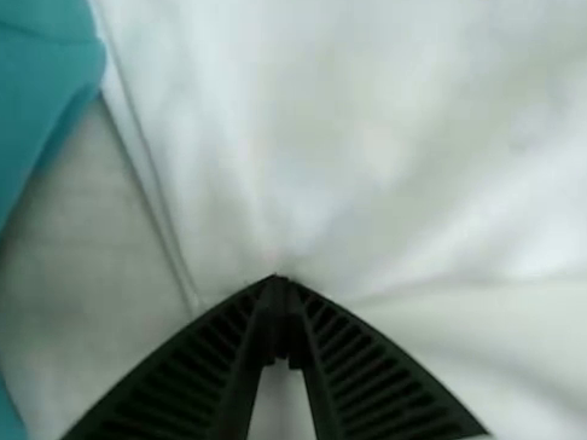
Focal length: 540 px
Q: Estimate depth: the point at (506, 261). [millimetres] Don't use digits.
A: One hundred eighteen millimetres
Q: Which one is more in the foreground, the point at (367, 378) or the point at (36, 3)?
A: The point at (36, 3)
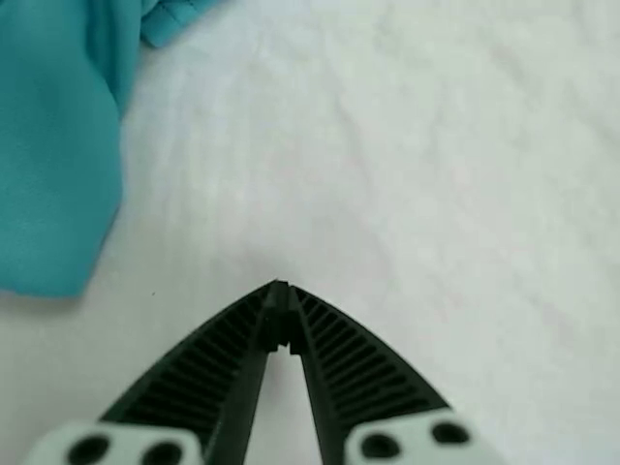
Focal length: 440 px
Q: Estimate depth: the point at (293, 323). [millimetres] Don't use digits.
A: One hundred fourteen millimetres
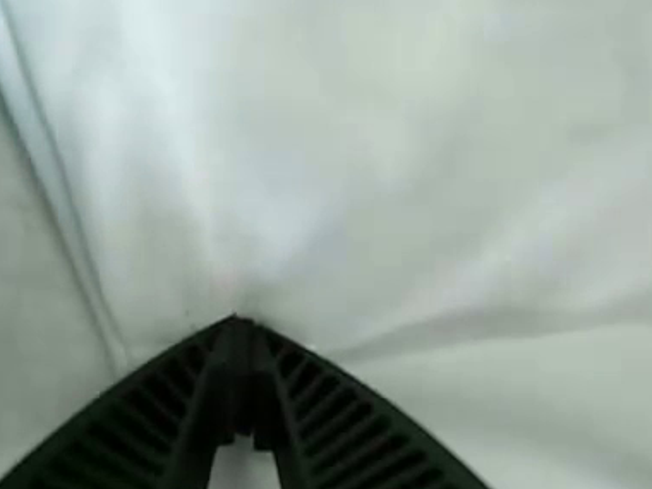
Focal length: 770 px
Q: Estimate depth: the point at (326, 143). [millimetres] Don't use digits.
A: One hundred fourteen millimetres
